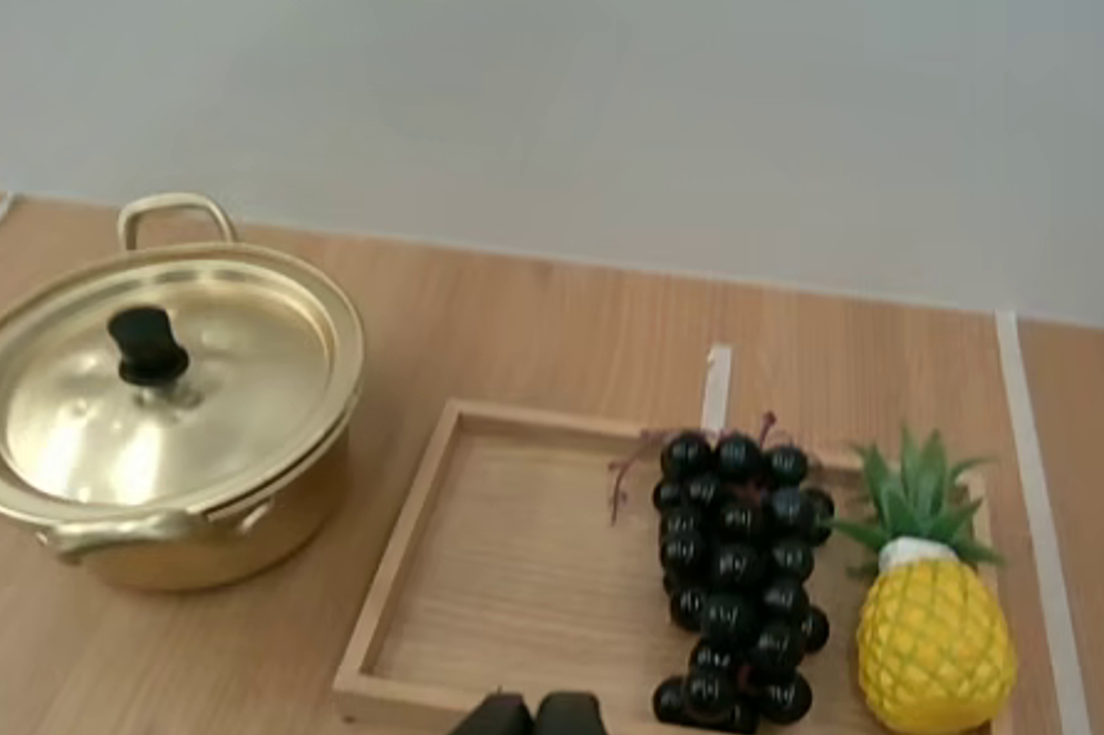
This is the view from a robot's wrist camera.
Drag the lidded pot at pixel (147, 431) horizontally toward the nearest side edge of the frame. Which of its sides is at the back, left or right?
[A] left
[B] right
B

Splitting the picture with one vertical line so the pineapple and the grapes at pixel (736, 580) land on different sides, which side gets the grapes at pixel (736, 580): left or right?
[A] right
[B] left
B

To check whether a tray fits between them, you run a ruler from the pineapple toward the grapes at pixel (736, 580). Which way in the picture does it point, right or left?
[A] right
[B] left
B

